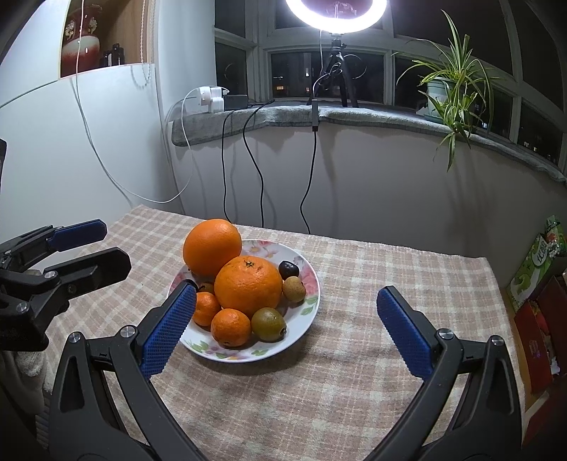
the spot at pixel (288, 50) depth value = 0.932 m
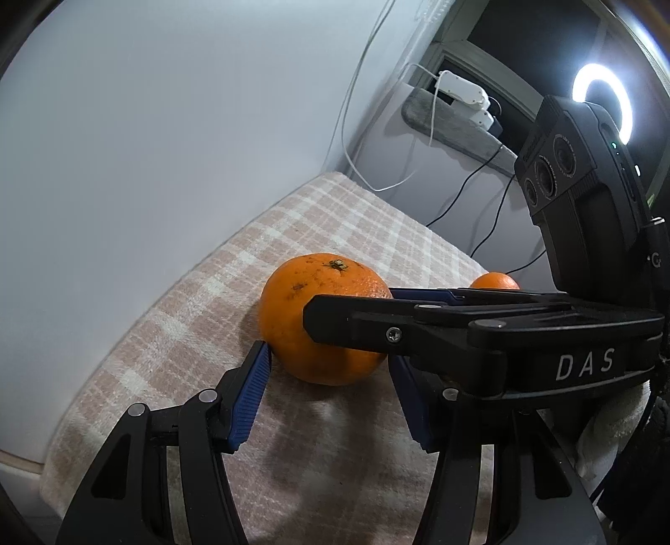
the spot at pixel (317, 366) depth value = 0.109 m
